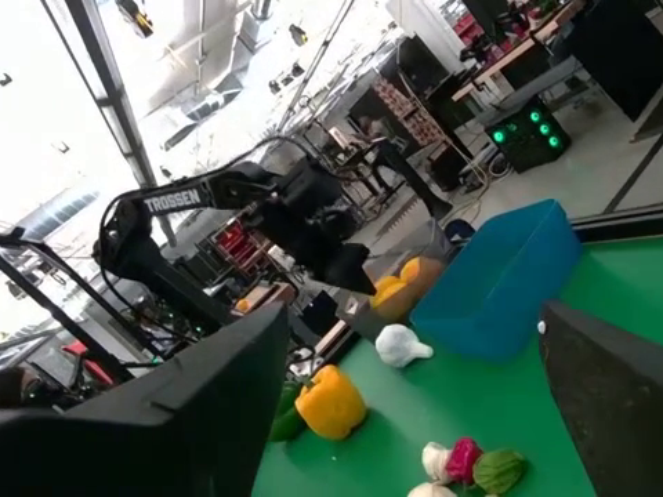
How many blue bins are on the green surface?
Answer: One
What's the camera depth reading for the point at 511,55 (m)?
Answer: ~3.07 m
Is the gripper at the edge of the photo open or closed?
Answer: Open
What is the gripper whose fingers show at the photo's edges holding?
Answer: It isn't holding anything.
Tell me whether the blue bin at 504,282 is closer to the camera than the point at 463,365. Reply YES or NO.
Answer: YES
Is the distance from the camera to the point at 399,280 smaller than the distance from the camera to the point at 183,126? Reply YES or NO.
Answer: YES
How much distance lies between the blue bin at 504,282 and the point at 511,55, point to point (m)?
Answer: ~3.21 m
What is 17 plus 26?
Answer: 43
